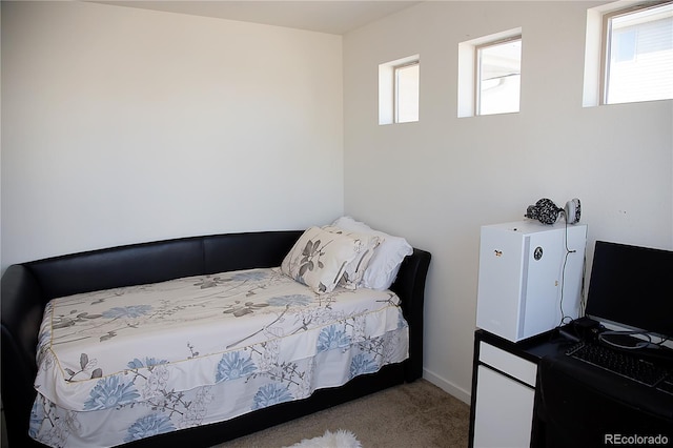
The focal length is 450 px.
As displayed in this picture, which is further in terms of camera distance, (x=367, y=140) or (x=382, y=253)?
(x=367, y=140)

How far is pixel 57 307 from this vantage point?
2.52 m

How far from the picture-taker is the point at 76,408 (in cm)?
192

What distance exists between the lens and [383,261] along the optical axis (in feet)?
9.27

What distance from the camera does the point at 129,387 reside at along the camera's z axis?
2.03m

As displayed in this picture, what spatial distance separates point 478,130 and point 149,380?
2119 millimetres

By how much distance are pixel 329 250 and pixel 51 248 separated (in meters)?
1.71

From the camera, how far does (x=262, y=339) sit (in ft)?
7.61

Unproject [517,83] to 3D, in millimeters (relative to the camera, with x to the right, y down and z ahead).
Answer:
(994, -769, 2477)

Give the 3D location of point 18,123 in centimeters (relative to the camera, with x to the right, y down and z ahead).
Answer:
(-185, -58, 263)

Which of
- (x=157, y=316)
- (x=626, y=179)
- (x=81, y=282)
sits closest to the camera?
(x=626, y=179)

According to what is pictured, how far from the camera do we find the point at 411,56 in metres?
2.96

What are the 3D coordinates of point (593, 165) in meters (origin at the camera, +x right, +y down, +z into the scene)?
(1.14, -0.26, 2.01)

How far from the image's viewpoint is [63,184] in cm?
278

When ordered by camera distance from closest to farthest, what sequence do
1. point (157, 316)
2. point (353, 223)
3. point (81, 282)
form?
point (157, 316)
point (81, 282)
point (353, 223)

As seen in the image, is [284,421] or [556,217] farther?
[284,421]

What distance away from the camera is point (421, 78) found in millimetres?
2871

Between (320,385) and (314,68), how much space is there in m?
2.36

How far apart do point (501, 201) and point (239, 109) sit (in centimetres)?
194

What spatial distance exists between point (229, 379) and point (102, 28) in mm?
2241

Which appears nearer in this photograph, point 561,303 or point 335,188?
point 561,303

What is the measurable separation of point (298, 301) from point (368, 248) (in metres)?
0.58

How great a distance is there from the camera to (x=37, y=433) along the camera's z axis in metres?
1.92
